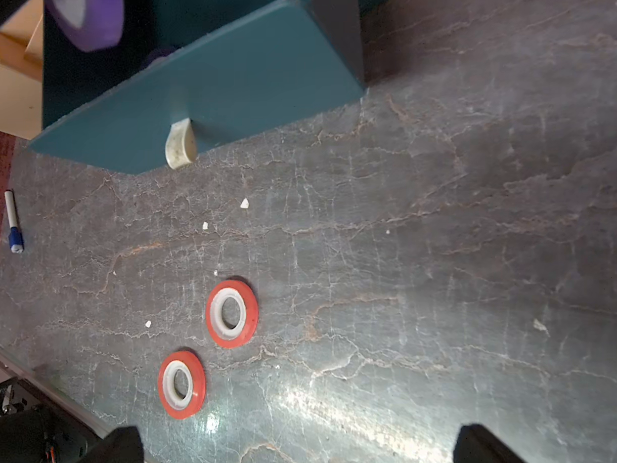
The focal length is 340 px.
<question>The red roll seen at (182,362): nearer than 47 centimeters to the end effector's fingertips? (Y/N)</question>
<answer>Y</answer>
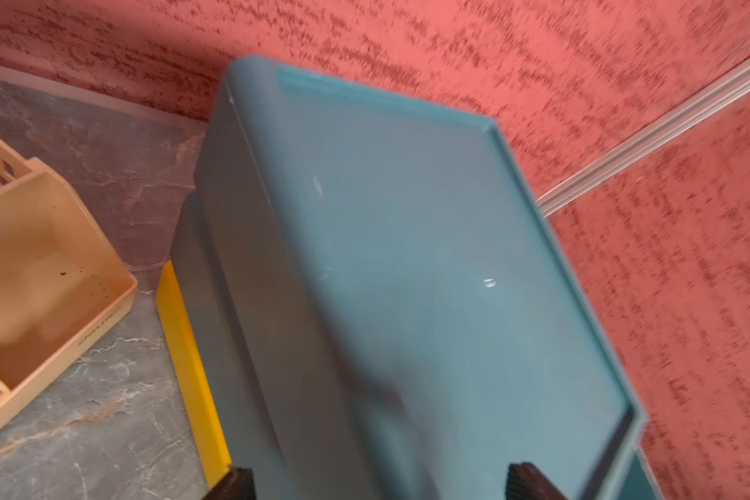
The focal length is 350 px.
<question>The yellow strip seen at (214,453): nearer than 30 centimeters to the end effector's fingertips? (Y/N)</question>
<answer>Y</answer>
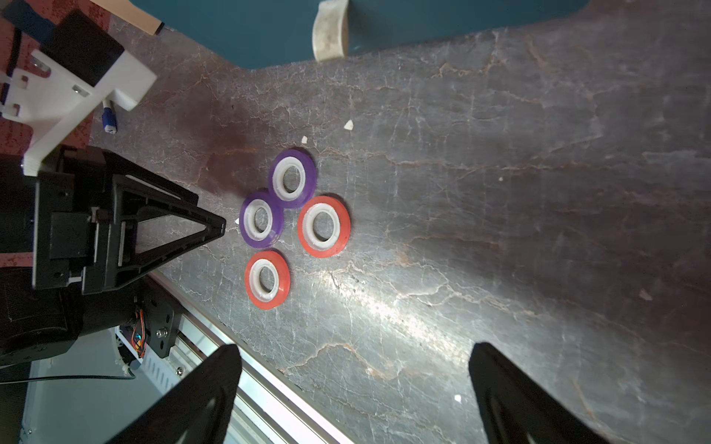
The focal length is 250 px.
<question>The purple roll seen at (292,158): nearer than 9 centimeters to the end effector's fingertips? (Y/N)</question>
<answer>N</answer>
